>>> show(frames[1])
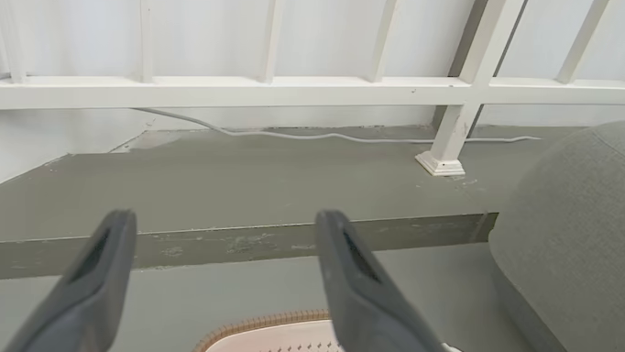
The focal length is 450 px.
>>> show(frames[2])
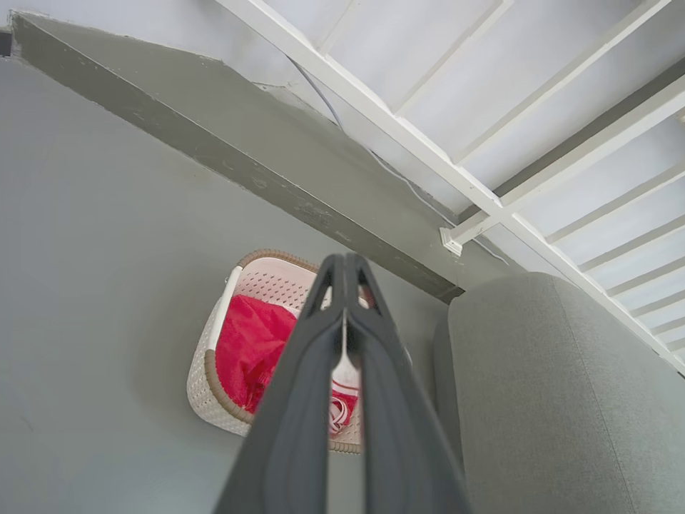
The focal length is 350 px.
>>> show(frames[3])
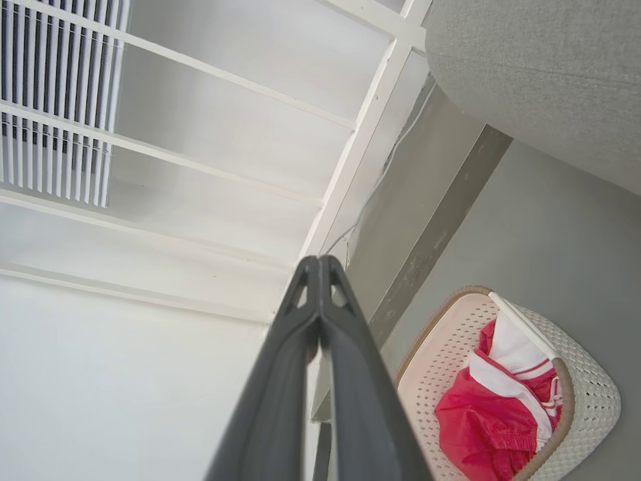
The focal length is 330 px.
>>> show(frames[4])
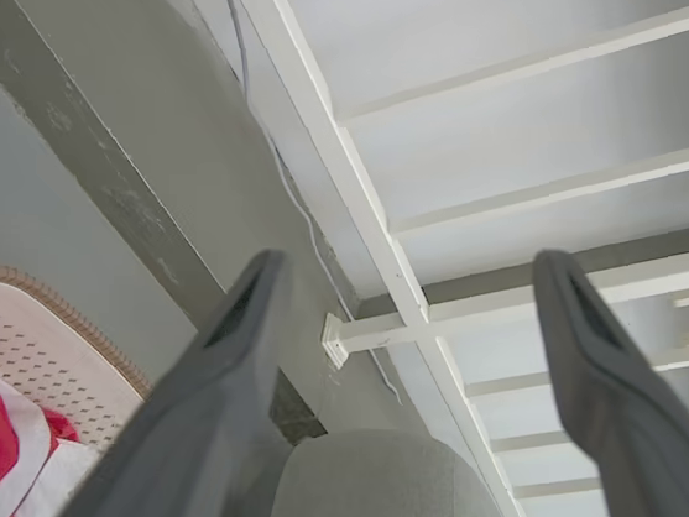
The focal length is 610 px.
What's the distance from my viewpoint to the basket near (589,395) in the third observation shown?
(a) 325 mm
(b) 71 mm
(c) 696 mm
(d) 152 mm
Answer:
a
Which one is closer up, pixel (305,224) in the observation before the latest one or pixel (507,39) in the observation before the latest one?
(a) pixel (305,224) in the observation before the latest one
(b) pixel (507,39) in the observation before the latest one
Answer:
b
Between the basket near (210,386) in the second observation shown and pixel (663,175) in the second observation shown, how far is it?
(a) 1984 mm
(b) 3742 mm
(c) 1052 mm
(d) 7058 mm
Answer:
c
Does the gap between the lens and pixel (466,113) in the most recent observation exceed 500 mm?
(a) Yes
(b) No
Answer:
a
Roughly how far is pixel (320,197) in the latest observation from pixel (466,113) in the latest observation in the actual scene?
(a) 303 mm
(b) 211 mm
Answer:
a
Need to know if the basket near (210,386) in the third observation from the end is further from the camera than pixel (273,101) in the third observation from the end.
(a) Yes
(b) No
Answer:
b
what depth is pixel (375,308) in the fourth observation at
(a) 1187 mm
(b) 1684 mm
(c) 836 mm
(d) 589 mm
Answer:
a
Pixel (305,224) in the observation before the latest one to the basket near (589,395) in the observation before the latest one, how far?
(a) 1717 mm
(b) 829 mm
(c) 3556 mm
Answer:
b
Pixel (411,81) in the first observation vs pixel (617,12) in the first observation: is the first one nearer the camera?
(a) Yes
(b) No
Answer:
a
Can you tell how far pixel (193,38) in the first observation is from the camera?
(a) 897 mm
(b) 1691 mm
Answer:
a
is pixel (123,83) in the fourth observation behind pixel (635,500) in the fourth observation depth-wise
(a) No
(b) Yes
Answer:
b
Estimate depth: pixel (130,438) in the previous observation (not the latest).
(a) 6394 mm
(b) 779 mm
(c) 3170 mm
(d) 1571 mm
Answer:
b
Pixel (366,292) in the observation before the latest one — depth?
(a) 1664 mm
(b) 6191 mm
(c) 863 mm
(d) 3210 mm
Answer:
c
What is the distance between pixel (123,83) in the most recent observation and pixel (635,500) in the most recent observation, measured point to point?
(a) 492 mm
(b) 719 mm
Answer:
b
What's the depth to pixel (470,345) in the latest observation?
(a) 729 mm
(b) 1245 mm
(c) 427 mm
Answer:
b
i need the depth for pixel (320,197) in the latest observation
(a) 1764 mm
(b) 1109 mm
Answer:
b
